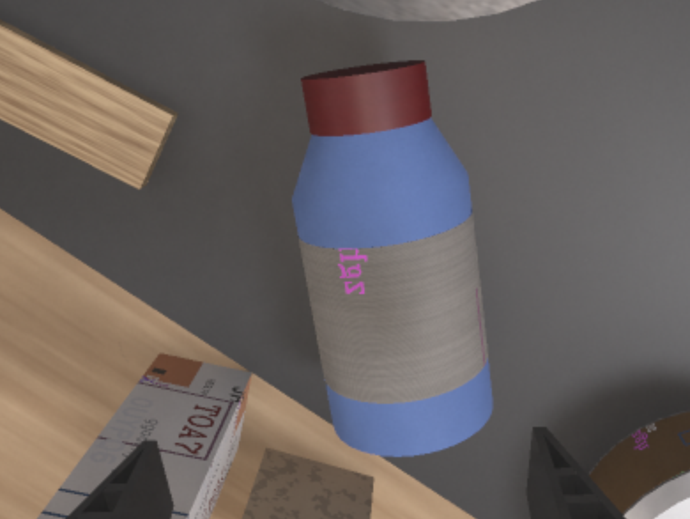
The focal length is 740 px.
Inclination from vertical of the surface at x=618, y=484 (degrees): 0
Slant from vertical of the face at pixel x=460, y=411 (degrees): 53
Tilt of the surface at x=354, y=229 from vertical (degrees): 76
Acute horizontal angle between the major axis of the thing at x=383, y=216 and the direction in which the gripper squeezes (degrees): 84
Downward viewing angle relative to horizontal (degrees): 70
